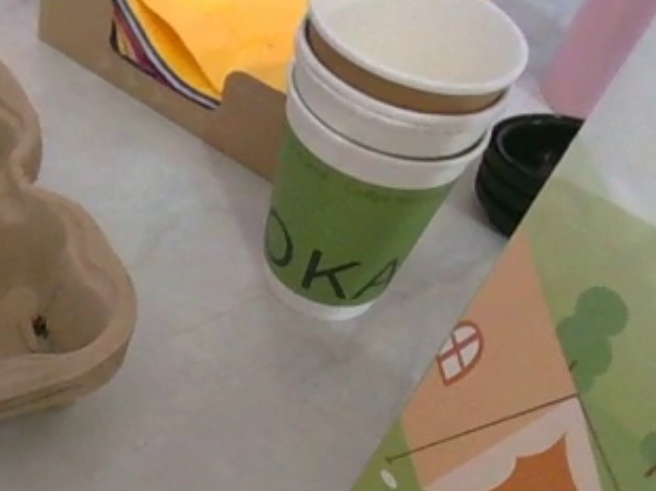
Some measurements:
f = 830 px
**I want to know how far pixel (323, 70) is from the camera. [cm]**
roughly 32.1 cm

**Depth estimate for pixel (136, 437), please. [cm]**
roughly 33.3 cm

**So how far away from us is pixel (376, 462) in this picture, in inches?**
roughly 10.9 in

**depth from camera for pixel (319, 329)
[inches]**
roughly 16.0 in

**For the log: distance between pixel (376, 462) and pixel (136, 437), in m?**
roughly 0.112 m

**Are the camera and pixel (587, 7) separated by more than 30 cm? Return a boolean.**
true

